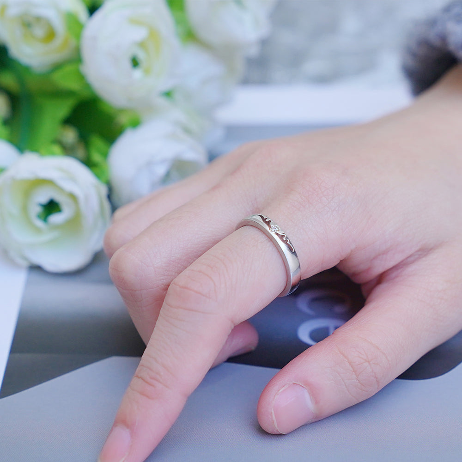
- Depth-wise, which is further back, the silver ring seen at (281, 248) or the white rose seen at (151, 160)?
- That would be the white rose.
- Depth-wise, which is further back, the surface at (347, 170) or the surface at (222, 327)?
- That would be the surface at (347, 170).
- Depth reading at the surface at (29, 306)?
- It's roughly 22.4 centimeters from the lens.
